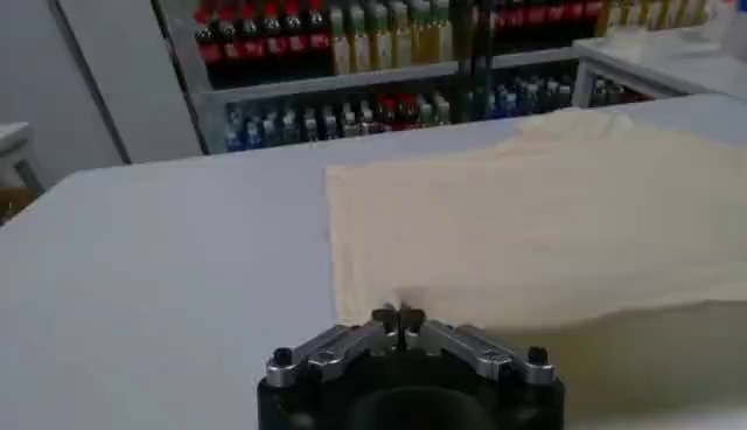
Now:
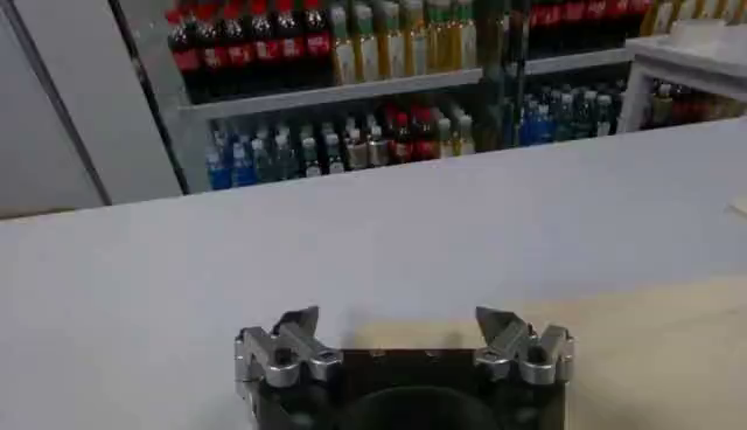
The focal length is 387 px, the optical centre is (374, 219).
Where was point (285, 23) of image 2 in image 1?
[292, 23]
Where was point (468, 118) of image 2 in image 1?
[447, 104]
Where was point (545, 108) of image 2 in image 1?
[513, 96]
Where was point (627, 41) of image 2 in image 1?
[574, 42]
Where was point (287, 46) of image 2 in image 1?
[294, 41]
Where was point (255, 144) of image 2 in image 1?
[265, 124]
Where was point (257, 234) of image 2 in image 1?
[276, 174]
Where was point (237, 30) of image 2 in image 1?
[252, 28]
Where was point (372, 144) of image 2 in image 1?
[365, 125]
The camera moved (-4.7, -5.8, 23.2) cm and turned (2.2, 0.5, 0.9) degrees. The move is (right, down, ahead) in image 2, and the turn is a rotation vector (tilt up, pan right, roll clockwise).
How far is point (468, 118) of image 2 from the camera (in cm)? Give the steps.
Match in image 1: (447, 104)
Lens distortion: small
With the camera's turn undone = (447, 104) rotated by (-2.2, -0.5, -0.9) degrees = (441, 119)
Parallax in x = 441 - 468 = -27 px
Pixels from centre = 441 - 374 = 67 px
Depth = (focal length * move right - pixels from centre * move ahead) / parallax = (387 * (-4.7) - 67 * 23.2) / (-27) = (-1818.9 - 1554.4) / (-27) = -3373.3 / (-27) = 124.9 cm
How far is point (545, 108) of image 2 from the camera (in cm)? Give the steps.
Match in image 1: (513, 96)
Lens distortion: small
With the camera's turn undone = (513, 96) rotated by (-2.2, -0.5, -0.9) degrees = (506, 110)
Parallax in x = 506 - 545 = -39 px
Pixels from centre = 506 - 374 = 132 px
Depth = (focal length * move right - pixels from centre * move ahead) / parallax = (387 * (-4.7) - 132 * 23.2) / (-39) = (-1818.9 - 3062.4) / (-39) = -4881.3 / (-39) = 125.2 cm
